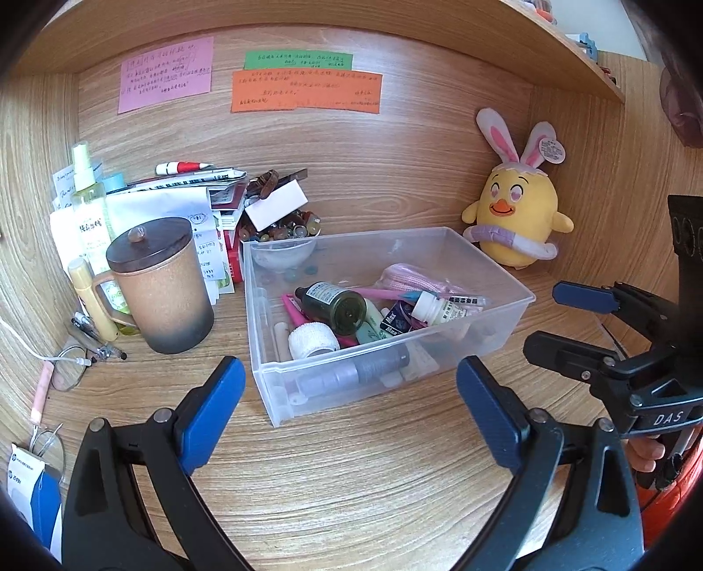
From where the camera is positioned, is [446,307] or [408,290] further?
[408,290]

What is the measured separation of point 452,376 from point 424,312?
2.88 inches

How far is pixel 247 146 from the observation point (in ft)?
1.04

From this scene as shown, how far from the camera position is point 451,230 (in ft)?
1.09

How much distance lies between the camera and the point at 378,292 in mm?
286

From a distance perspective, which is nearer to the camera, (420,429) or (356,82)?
(420,429)

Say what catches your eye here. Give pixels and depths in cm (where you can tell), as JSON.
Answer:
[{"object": "desk", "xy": [352, 483], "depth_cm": 15.2}, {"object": "clear plastic bin", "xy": [519, 303]}]

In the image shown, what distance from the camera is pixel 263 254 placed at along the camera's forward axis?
27.1cm

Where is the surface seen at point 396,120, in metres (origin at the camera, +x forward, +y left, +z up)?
(0.349, -0.068, 0.247)

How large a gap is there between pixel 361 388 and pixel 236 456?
11.2 cm

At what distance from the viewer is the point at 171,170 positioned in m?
0.28

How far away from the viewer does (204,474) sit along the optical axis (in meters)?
0.14

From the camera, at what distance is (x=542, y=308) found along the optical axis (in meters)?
0.33

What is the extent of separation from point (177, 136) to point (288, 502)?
0.42 m

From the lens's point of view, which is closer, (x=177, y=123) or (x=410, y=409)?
(x=410, y=409)

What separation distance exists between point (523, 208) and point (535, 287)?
0.13m

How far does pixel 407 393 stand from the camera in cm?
22.0

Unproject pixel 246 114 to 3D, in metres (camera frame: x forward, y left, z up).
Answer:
(0.290, 0.141, 0.227)
